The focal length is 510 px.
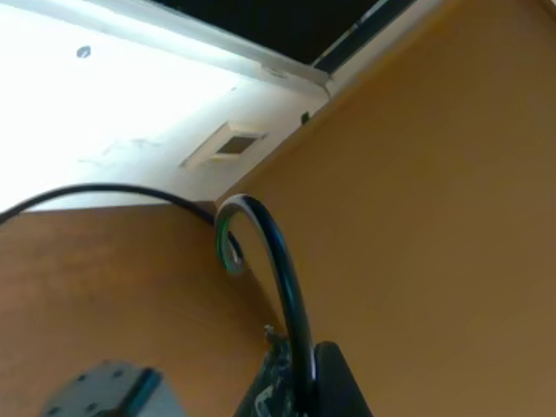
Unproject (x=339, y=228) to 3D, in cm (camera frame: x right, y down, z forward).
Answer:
(12.6, 4.0, 102.2)

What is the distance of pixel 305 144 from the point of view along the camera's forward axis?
105.6 cm

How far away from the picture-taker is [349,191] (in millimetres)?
1007

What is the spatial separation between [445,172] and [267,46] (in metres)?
0.388

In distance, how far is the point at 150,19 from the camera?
0.595 m

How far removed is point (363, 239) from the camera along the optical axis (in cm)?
99.6

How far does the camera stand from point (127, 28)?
0.578 m

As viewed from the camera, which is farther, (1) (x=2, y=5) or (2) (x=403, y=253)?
(2) (x=403, y=253)

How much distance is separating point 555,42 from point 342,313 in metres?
0.629

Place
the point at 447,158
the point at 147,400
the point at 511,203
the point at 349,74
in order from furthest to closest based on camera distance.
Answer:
the point at 349,74
the point at 447,158
the point at 511,203
the point at 147,400

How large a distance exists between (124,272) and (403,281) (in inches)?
19.90

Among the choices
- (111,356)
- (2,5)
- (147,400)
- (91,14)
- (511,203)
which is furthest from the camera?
(511,203)

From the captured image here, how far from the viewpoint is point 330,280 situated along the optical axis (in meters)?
1.040

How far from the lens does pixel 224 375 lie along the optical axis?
2.991ft

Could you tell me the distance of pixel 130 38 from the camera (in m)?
0.589

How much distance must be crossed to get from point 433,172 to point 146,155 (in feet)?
1.659

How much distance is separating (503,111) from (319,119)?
1.181 ft

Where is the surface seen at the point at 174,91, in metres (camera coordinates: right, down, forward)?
(-0.146, -0.166, 0.724)

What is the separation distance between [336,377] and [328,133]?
0.968 m

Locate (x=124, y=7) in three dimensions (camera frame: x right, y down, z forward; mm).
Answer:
(-169, -222, 562)

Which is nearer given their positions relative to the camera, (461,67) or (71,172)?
(71,172)

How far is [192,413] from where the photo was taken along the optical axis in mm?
817
